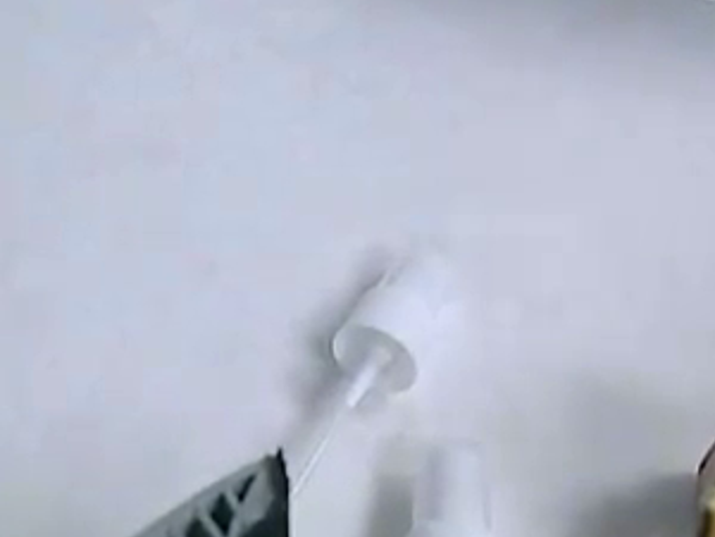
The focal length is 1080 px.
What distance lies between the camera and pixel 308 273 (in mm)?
283

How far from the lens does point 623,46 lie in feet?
1.168

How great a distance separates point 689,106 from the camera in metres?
0.340

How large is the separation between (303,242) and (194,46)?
8.0 centimetres

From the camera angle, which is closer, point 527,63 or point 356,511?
point 356,511

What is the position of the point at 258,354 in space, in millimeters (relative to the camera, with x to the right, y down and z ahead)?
(-24, 21, 265)

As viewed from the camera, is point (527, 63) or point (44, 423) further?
point (527, 63)

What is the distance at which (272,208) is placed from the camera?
0.966 feet

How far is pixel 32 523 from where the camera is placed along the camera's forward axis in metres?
0.231

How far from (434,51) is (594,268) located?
92mm

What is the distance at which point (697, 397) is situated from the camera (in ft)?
0.905

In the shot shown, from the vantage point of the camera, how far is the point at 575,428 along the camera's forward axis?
26.5 centimetres

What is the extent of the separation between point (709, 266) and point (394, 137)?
0.315ft

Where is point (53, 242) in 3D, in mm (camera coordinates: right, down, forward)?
(-78, -7, 276)

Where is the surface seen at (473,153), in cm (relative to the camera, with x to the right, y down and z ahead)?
(3.4, -3.3, 31.7)

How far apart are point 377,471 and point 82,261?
0.093m

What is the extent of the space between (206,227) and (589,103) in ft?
0.422

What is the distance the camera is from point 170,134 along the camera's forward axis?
0.305 metres

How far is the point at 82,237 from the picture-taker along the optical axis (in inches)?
10.98

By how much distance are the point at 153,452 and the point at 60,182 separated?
84mm
